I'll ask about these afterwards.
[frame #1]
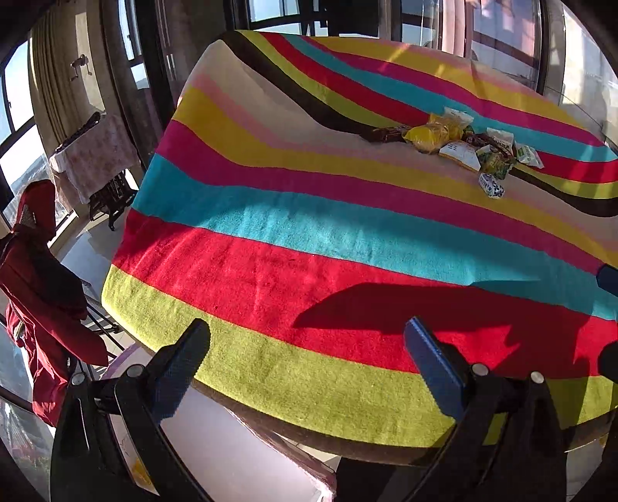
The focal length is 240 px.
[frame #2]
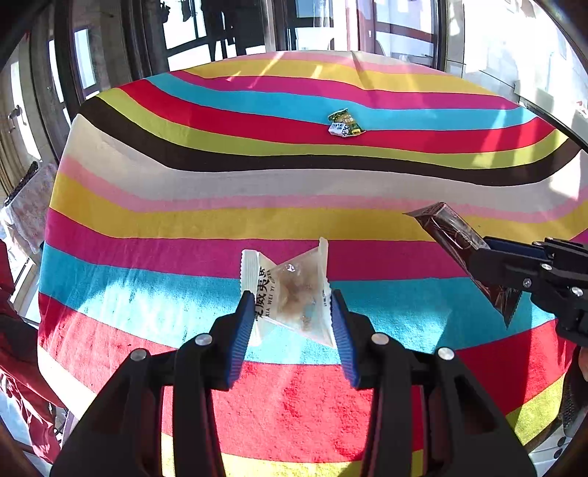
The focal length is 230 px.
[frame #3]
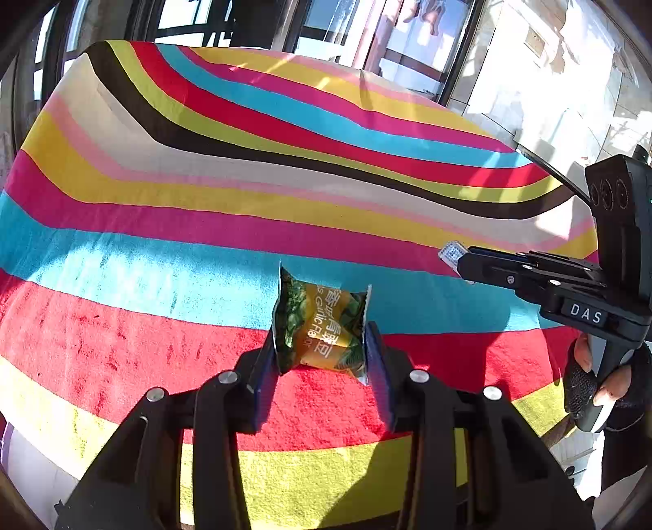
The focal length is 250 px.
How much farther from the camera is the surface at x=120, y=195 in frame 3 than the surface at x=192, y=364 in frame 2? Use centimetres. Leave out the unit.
11.9

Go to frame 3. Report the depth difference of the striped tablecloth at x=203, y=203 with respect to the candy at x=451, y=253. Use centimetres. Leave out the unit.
4.3

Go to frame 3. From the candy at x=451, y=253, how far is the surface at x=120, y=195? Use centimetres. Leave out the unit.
30.0

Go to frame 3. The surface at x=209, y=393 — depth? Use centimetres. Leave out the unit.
6.5

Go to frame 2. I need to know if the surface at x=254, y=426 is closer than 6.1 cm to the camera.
no

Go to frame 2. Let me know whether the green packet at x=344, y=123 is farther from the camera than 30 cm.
yes

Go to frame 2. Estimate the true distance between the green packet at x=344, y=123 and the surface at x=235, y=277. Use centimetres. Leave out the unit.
33.4

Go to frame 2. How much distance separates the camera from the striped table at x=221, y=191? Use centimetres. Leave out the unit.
26.6

